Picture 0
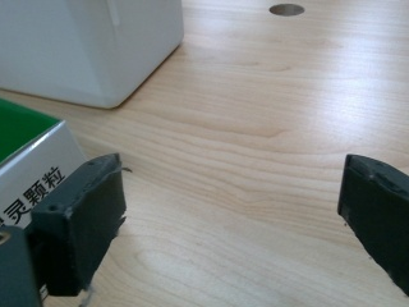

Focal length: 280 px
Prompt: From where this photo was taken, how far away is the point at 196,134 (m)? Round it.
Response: Maybe 0.22 metres.

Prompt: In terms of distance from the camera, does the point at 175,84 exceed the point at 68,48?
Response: yes

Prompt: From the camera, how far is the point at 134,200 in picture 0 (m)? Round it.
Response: Looks like 0.18 metres.

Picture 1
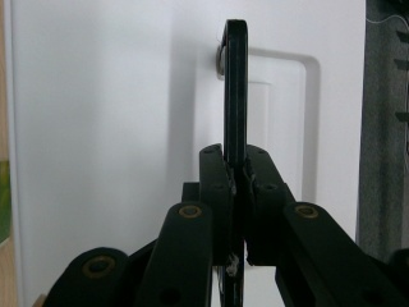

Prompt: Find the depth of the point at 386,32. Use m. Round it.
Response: Looks like 1.26 metres.

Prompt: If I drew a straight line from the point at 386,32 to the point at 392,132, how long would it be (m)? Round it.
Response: My estimate is 0.46 metres.

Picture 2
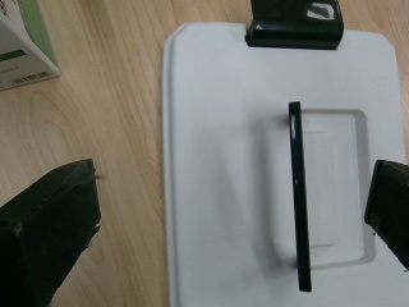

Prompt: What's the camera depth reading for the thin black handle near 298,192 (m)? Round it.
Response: Close to 0.15 metres.

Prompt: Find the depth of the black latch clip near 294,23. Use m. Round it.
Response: Its depth is about 0.18 metres.

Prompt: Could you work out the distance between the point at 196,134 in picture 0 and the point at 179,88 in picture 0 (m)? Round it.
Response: 0.07 metres or so.

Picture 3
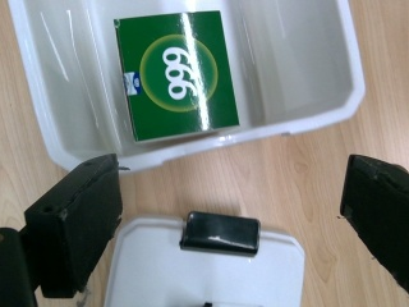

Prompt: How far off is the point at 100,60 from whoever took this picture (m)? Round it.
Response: About 0.26 metres.

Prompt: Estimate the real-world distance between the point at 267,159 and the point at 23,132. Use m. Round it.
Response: It's about 0.23 metres.

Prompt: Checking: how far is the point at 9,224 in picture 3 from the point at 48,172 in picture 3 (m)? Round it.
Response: 0.06 metres or so.

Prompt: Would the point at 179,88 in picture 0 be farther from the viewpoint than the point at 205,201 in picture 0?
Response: yes

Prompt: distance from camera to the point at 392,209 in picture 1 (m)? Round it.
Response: 1.30 metres, roughly.

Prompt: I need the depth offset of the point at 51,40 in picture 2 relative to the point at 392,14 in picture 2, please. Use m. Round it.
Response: -0.05 metres, approximately.

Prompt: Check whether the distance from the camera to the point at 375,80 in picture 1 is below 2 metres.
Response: yes

